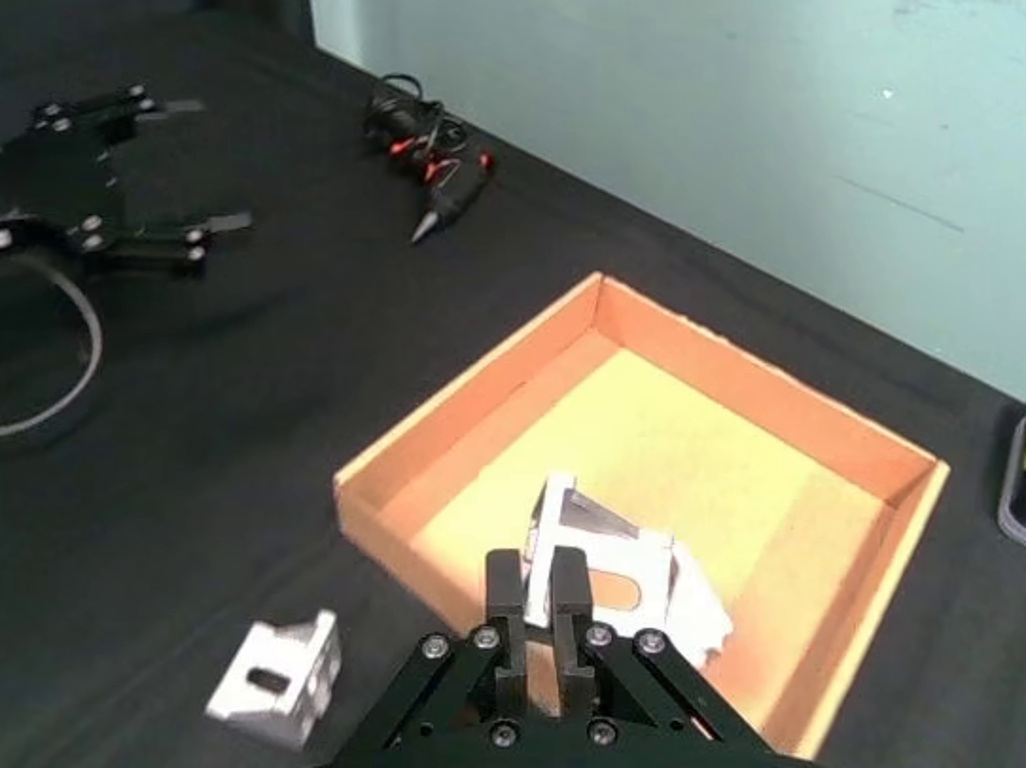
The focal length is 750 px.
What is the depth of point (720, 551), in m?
0.35
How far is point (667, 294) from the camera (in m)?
0.49
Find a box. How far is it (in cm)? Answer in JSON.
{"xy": [801, 504], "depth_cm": 36.9}
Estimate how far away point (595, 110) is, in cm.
89.4
